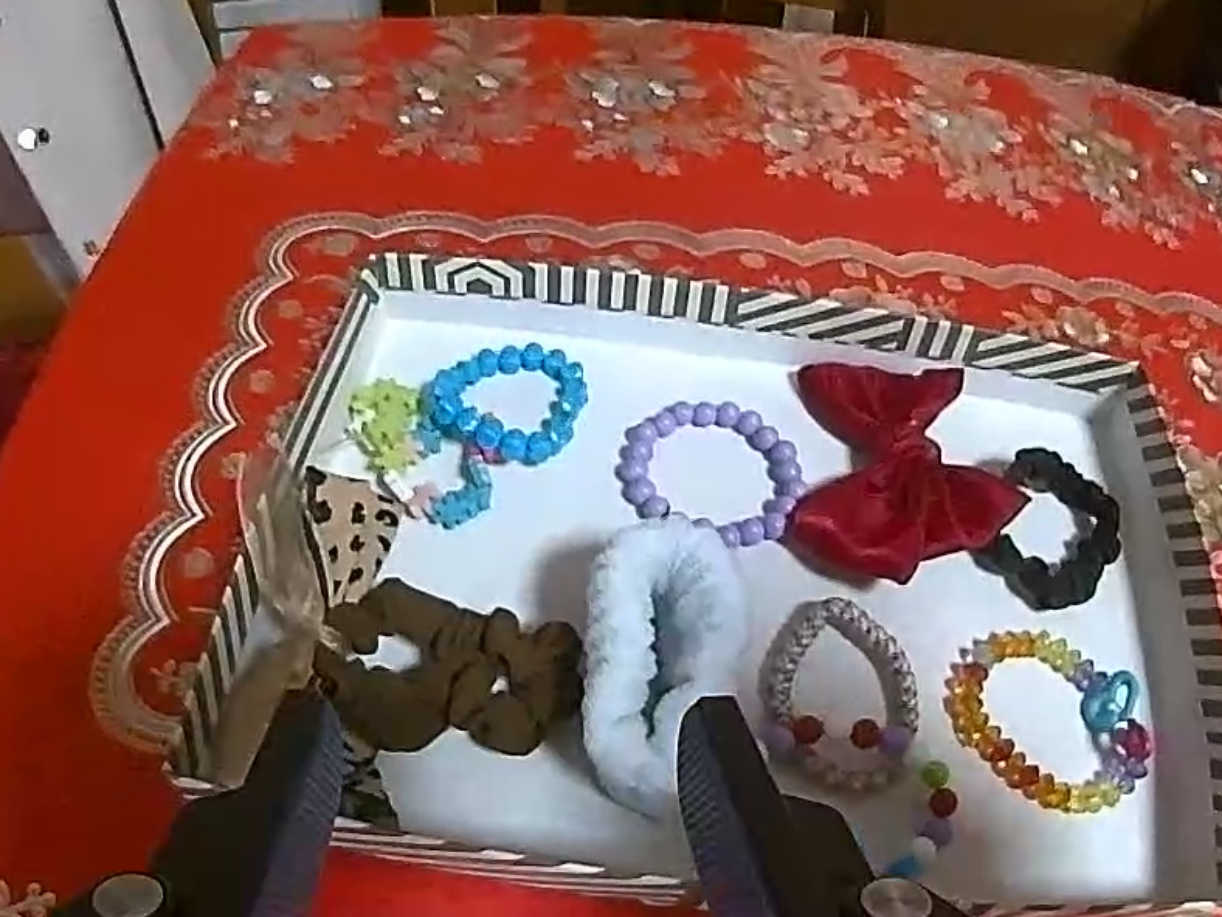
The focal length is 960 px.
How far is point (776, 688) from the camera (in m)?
0.29
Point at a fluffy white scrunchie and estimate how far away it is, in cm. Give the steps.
Position in the image: (658, 661)
Edge pixels: (583, 673), (736, 688)
Size in the image = sqrt((736 - 583)^2 + (688 - 673)^2) = 154 px
True size ≈ 4.2 cm
Depth = focal length * true size / size in the image = 960 * 4.2 / 154 = 26.2 cm
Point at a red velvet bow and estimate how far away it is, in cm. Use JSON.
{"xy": [890, 475], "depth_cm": 32.5}
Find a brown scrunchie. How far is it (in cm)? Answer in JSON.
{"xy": [441, 677], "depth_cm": 28.1}
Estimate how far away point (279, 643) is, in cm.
27.2
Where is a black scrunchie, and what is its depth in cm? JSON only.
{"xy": [1061, 529], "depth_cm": 32.7}
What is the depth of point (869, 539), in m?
0.31
